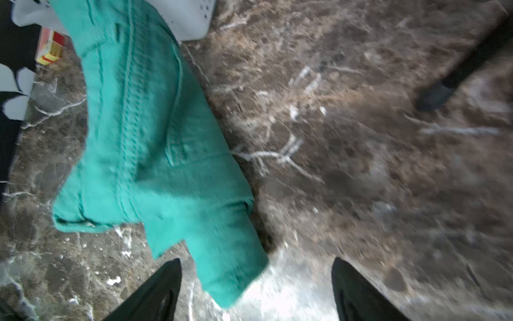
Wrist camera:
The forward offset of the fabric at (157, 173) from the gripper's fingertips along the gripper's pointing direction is 6.8 centimeters.
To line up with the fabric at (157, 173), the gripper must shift left.
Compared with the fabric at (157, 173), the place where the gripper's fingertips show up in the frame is lower.
